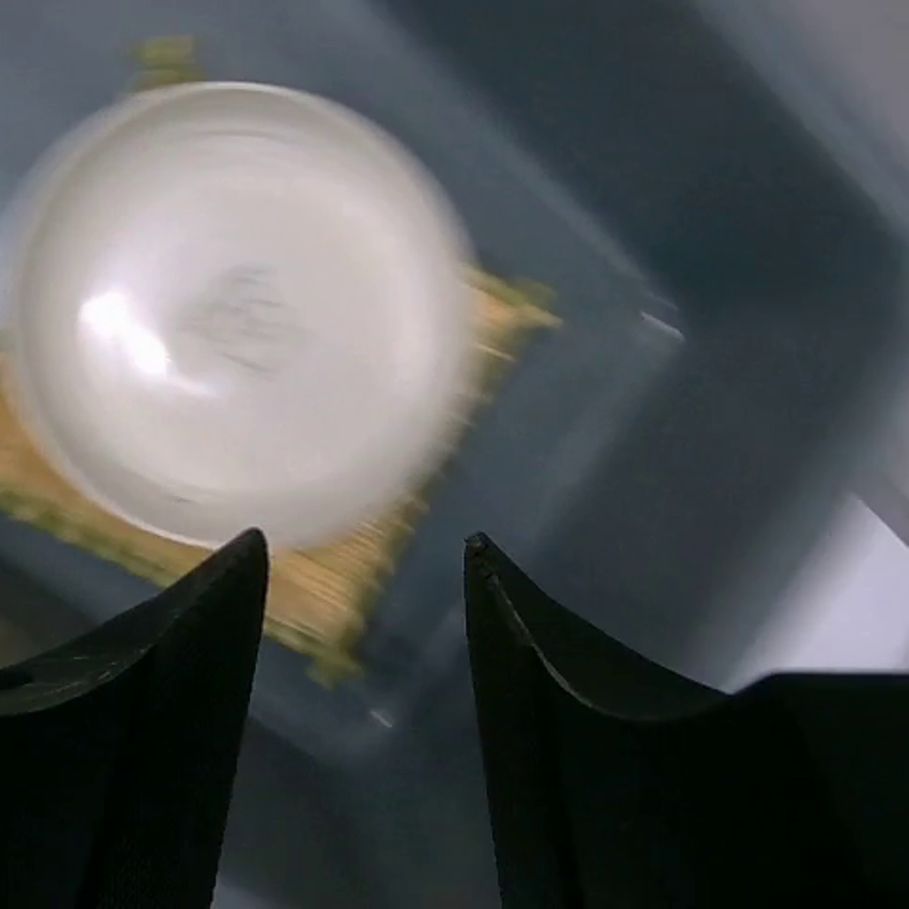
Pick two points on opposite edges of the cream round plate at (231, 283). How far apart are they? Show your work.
Real size ≈ 19.9 cm
Opposite edges: (10, 314), (472, 314)
Size in pixels = 472 - 10 = 462 px
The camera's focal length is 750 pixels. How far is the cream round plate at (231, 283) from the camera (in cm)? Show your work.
Distance from the camera = focal length * real size / size in pixels = 750 * 19.9 / 462 = 32.3 cm
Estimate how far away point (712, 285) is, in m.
0.376
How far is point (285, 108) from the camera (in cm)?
31.7
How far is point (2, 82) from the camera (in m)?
0.321
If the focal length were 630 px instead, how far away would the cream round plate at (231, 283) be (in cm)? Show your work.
Distance from the camera = focal length * real size / size in pixels = 630 * 19.9 / 462 = 27.1 cm
